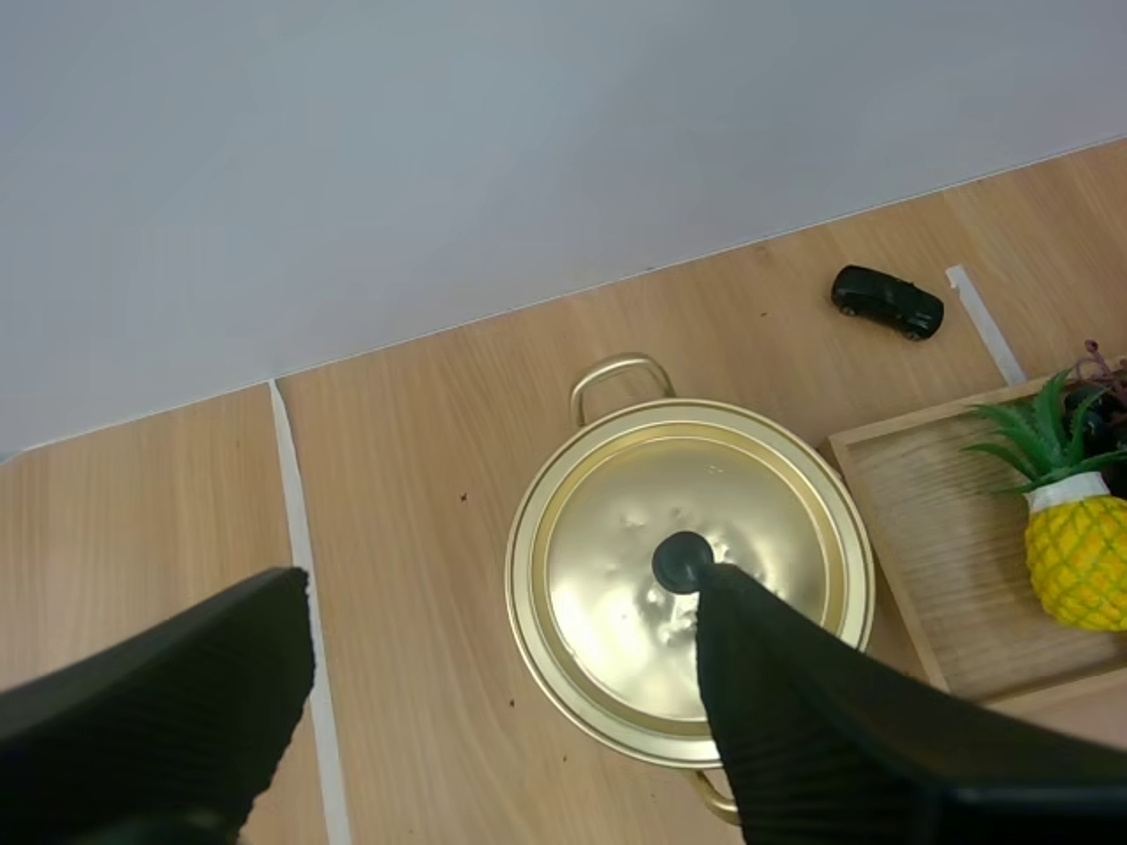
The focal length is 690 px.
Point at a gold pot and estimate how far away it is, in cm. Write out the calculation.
Location: (671, 465)
Opposite edges: (584, 729), (777, 424)
Apparent span = sqrt((777 - 584)^2 + (729 - 424)^2) = 361 px
True span: about 17.1 cm
Distance from the camera = focal length * true span / apparent span = 690 * 17.1 / 361 = 32.7 cm
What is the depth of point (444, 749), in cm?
37.3
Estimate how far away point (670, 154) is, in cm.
36.8
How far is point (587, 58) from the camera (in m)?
0.296
